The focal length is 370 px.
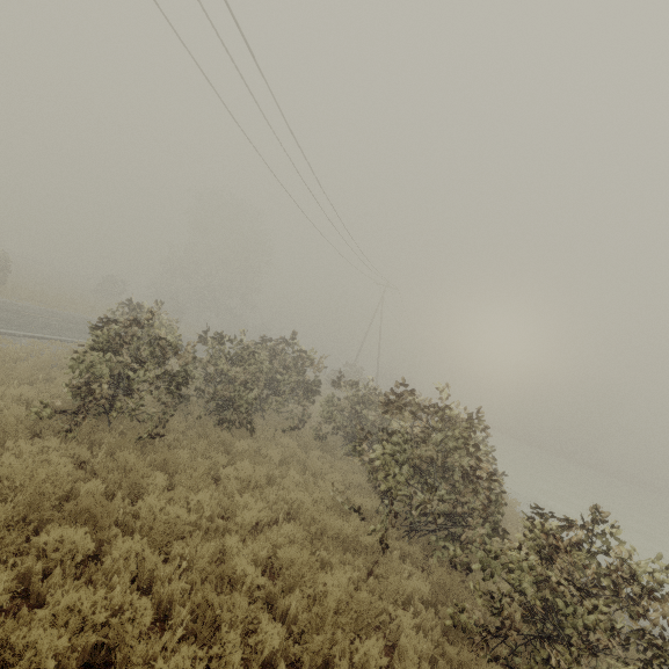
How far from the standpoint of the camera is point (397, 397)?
8.31 m

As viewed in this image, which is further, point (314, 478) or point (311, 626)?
point (314, 478)

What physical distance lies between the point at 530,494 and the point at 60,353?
2426 centimetres

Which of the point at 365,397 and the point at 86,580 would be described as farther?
the point at 365,397

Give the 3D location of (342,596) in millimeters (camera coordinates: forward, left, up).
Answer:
(5314, -108, -3676)

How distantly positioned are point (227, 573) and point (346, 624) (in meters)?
1.83

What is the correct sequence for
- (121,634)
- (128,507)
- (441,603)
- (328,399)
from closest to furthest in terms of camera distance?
1. (121,634)
2. (128,507)
3. (441,603)
4. (328,399)

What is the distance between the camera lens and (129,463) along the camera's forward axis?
7.27m

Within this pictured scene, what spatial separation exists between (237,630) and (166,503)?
114 inches

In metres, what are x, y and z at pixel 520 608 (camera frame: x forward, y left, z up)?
(5.21, -2.53, -3.73)

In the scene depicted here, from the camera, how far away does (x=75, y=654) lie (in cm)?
353

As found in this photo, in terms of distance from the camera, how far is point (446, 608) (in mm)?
6528

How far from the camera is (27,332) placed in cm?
1480

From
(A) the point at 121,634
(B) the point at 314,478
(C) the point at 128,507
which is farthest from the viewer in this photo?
(B) the point at 314,478

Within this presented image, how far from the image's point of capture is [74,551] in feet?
15.6

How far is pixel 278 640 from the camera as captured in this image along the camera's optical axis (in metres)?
4.54

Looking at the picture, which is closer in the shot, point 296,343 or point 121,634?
point 121,634

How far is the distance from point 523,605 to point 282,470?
6.10 m

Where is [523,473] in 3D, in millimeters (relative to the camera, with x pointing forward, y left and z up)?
(29505, -14718, -10867)

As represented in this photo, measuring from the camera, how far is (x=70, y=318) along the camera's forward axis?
67.9 feet

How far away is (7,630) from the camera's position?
3424mm
